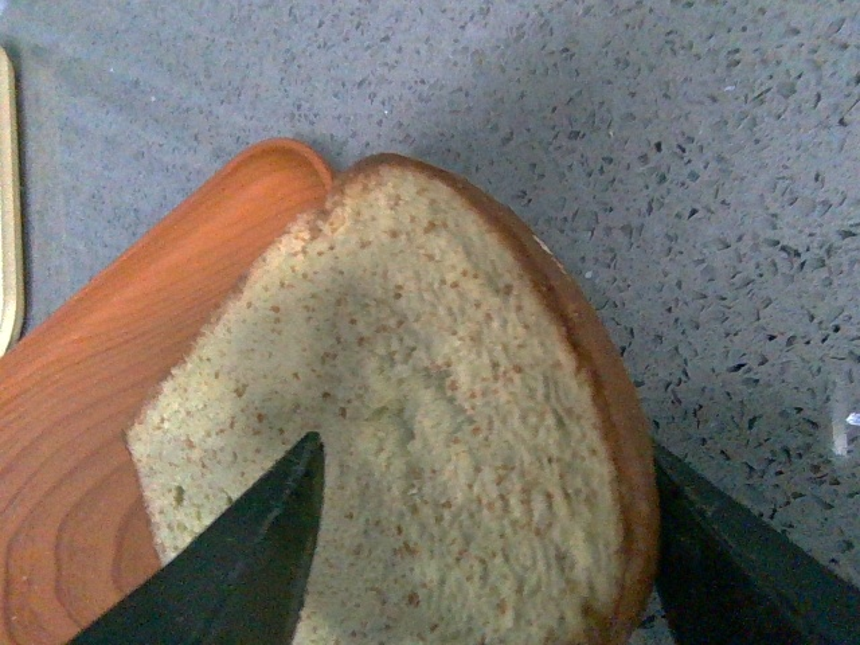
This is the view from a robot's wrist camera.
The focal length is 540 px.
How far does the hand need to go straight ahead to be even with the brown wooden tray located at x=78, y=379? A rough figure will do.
11 cm
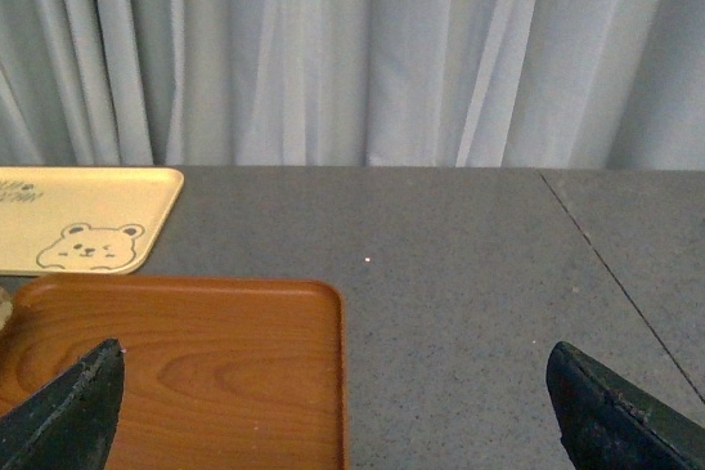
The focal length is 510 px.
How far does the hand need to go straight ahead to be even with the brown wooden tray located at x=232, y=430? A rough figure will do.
17 cm
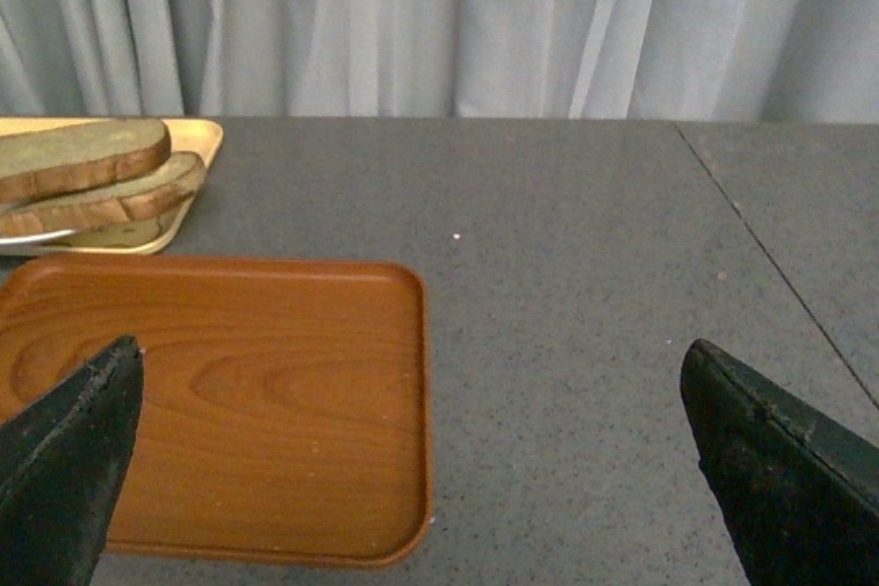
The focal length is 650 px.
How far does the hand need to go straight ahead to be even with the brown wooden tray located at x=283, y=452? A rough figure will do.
17 cm
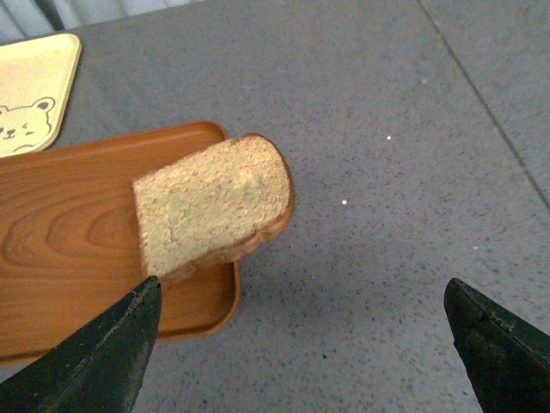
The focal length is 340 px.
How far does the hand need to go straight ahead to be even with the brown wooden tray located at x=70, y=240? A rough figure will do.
19 cm
